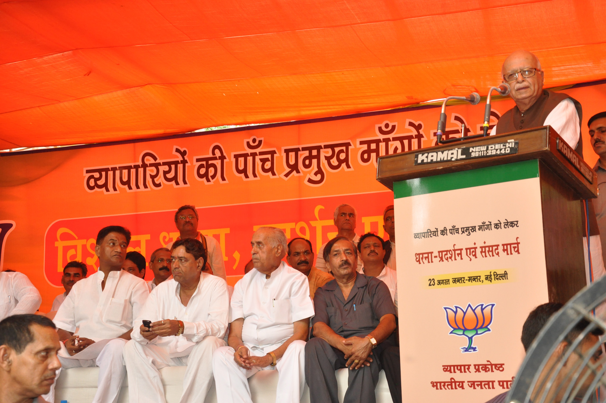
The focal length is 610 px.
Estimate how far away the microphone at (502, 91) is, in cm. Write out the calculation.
Edges: (509, 85), (482, 134)
Physical size parallel to the image plane ≈ 22.4 cm
Size in the image = √((509 − 482)² + (134 − 85)²) = 56 px
Distance = focal length × physical size / size in the image = 610 × 22.4 / 56 = 244.0 cm
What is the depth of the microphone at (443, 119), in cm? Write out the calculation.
Edges: (477, 92), (437, 143)
Physical size parallel to the image plane ≈ 26.4 cm
Size in the image = √((477 − 437)² + (143 − 92)²) = 65 px
Distance = focal length × physical size / size in the image = 610 × 26.4 / 65 = 247.8 cm
